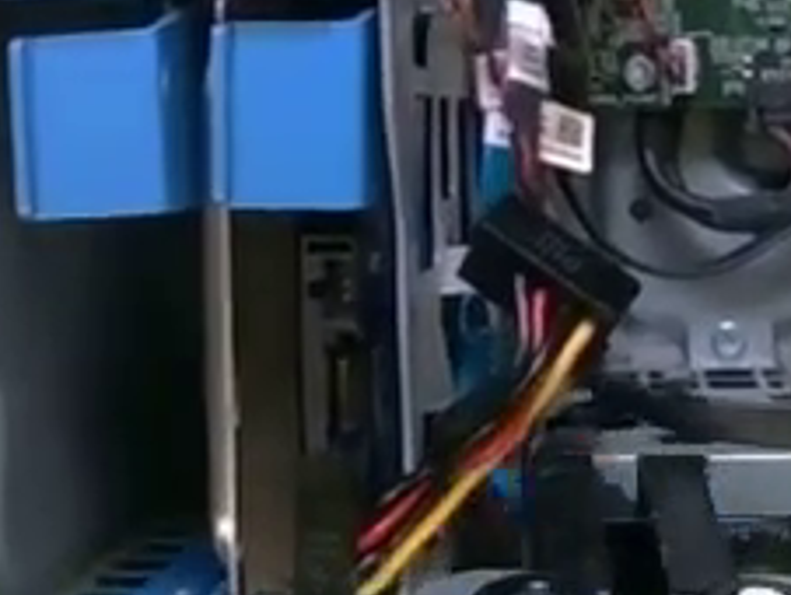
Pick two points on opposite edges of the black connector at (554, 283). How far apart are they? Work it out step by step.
Real span ~ 2.2 cm
Opposite edges: (478, 230), (612, 324)
Apparent span = sqrt((612 - 478)**2 + (324 - 230)**2) = 164 px
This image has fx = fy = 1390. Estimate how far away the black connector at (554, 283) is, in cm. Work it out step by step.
Distance = focal length * real span / apparent span = 1390 * 2.2 / 164 = 18.6 cm
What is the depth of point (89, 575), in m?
0.25
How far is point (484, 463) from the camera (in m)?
0.18
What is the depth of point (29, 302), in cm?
23.4
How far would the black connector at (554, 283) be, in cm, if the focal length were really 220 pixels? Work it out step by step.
Distance = focal length * real span / apparent span = 220 * 2.2 / 164 = 3.0 cm
